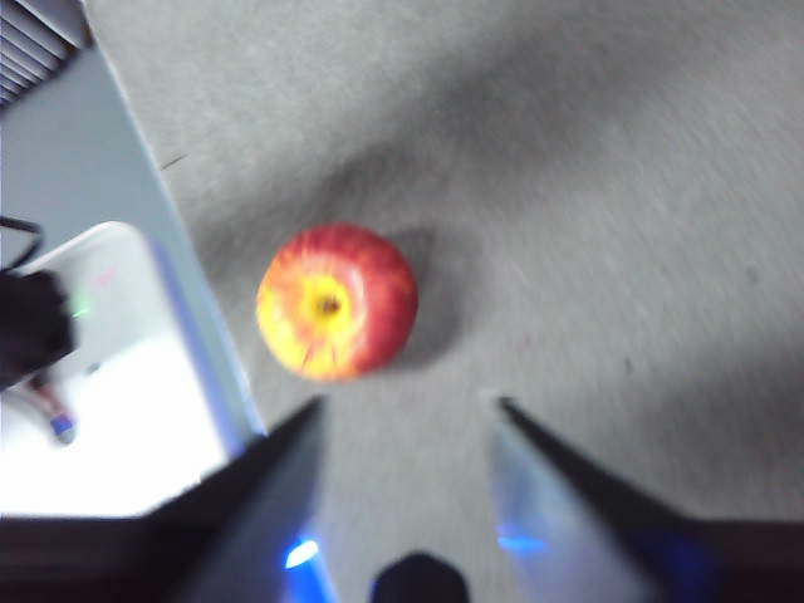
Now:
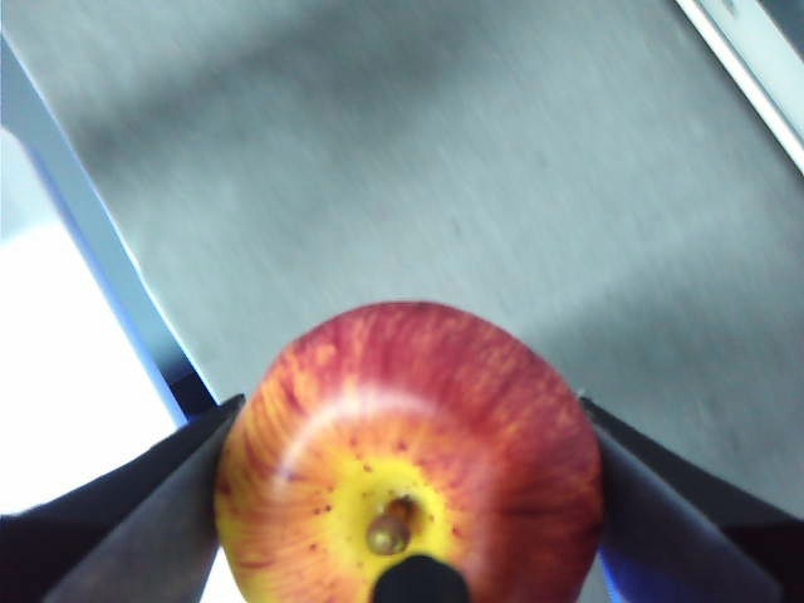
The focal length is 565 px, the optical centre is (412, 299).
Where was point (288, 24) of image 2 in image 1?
[425, 111]
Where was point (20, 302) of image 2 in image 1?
[131, 419]
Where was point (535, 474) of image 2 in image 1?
moved
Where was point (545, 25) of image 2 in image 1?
[758, 97]
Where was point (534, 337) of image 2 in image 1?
hidden
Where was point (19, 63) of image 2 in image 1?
[150, 160]
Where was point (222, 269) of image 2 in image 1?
[336, 397]
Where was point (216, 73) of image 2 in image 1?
[344, 169]
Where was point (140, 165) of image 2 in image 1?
[259, 272]
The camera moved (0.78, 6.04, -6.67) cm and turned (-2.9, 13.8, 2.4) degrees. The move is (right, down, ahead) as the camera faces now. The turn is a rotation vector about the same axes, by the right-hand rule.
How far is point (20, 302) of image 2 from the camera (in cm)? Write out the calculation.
Same point in image 1: (131, 419)
Lens distortion: small
With the camera's turn undone = (131, 419) rotated by (2.9, -13.8, -2.4) degrees = (-55, 424)
Parallax in y = 424 − 302 = 122 px
Pixels from centre = 424 − 299 = 125 px
Depth = (focal length × move down − pixels from centre × move ahead) / parallax = (565 × 6.04 − 125 × (-6.67)) / 122 = (3412.6 − (-833.75)) / 122 = 4246.35 / 122 = 34.8 cm
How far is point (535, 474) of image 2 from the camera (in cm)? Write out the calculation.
Same point in image 1: it moved, so can't triangulate
Estimated depth ≈ 9.0 cm
